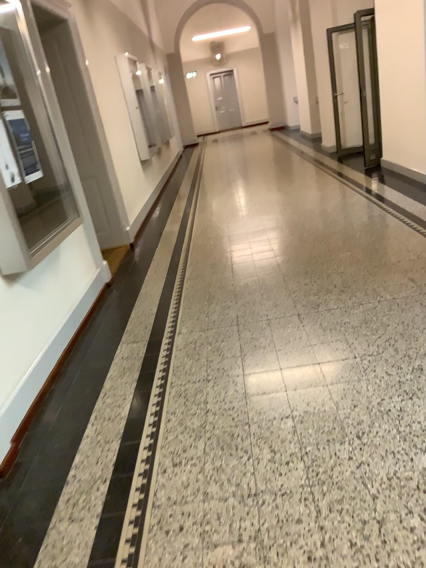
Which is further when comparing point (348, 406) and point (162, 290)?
point (162, 290)

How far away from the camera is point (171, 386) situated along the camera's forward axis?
2.58 m

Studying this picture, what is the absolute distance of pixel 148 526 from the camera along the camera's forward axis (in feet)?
5.70

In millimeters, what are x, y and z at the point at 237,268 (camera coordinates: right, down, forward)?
(202, -119, 4059)

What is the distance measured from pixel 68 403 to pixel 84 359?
49 centimetres

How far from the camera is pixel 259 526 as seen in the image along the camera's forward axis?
165 cm

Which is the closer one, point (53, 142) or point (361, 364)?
point (361, 364)

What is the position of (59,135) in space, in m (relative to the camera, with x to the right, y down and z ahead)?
(-1.10, -1.05, 3.38)

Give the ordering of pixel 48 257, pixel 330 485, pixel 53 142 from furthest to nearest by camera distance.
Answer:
pixel 53 142, pixel 48 257, pixel 330 485

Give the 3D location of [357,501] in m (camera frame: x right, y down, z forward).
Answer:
(0.50, 0.77, 1.67)

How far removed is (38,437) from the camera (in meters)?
2.35

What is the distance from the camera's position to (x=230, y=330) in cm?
305

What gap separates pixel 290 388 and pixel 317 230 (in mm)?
2612

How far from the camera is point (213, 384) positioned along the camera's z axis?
99.2 inches

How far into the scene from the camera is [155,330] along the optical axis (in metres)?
3.26

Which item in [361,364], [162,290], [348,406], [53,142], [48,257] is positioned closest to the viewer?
[348,406]

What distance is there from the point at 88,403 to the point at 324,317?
150 centimetres

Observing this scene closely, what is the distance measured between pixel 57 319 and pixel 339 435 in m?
1.93

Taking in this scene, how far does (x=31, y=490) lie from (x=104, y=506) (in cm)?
38

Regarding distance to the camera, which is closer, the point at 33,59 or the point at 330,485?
the point at 330,485

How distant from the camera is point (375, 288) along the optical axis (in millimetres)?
3225

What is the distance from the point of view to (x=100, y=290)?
13.6 ft

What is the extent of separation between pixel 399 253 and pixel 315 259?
2.16 feet
